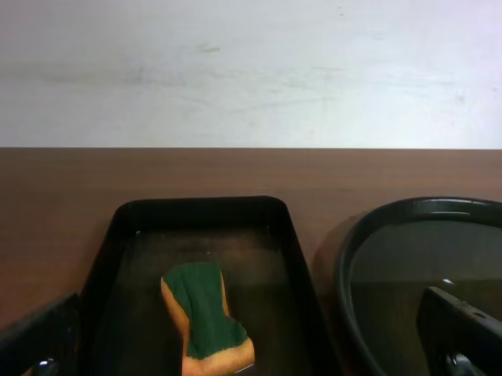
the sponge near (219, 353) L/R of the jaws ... Left
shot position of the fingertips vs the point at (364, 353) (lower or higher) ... Higher
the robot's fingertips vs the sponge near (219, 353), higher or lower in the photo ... Higher
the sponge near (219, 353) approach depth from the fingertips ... 9.1 centimetres
